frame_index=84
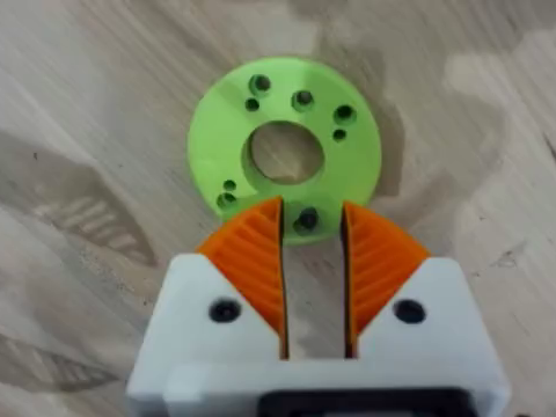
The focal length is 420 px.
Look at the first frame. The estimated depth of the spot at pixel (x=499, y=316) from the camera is 23.5 cm.
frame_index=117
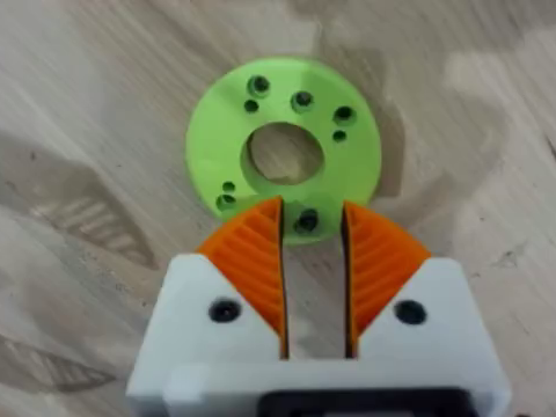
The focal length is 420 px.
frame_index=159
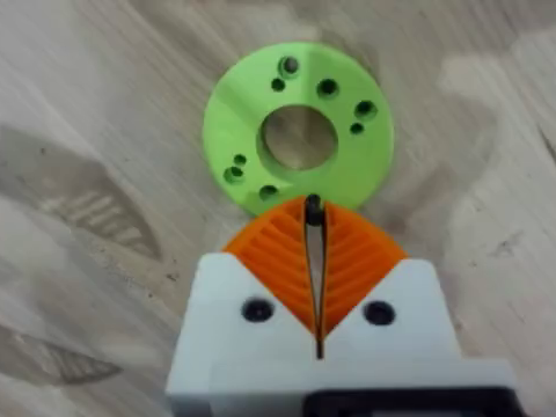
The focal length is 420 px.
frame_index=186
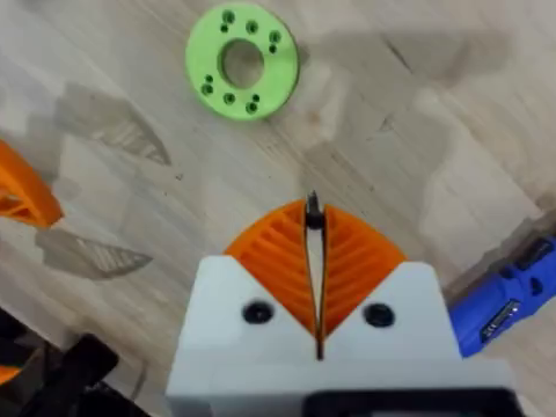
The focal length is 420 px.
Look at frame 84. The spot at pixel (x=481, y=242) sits 21.6 cm from the camera.
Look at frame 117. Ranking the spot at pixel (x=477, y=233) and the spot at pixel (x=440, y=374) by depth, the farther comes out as the spot at pixel (x=477, y=233).
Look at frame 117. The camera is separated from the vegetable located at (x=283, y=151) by 20.7 cm.
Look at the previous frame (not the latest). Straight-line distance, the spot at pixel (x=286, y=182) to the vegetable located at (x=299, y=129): 3.0 cm.
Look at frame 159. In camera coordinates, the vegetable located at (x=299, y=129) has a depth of 20.9 cm.
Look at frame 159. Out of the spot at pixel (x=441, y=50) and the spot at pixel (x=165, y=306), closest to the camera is the spot at pixel (x=441, y=50).
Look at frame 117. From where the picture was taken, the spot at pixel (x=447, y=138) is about 19.4 cm away.
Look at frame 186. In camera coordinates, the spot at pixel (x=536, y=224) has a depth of 37.2 cm.
